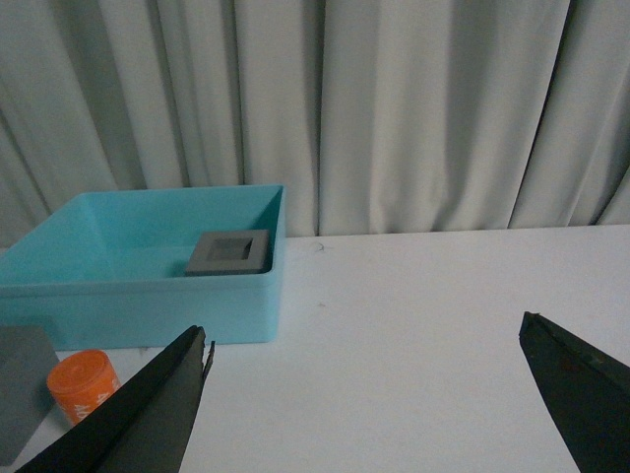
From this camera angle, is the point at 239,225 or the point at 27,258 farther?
the point at 239,225

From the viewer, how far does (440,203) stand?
2.099 feet

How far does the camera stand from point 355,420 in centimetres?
36.7

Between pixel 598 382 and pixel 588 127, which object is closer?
pixel 598 382

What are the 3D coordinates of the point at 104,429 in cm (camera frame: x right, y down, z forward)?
(-3.5, 3.1, 6.5)

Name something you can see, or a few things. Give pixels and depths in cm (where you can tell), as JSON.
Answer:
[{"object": "orange cylinder", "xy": [82, 380], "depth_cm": 31.5}, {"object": "blue box", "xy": [149, 290]}]

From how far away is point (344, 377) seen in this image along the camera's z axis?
1.346ft

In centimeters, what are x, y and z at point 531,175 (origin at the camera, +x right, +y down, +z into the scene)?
(33.5, -10.1, 60.5)

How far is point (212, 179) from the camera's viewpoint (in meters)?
0.589

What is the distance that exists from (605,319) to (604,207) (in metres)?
0.269

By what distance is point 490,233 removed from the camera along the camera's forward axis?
653 mm

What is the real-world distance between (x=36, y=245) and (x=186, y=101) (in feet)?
0.868

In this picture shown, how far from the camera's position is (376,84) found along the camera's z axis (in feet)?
1.679

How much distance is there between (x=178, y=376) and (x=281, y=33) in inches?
19.57

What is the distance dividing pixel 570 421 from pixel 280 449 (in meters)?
0.312

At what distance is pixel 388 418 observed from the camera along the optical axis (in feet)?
1.209

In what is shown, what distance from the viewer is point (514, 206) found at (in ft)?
2.114

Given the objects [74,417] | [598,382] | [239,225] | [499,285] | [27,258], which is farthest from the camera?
[239,225]
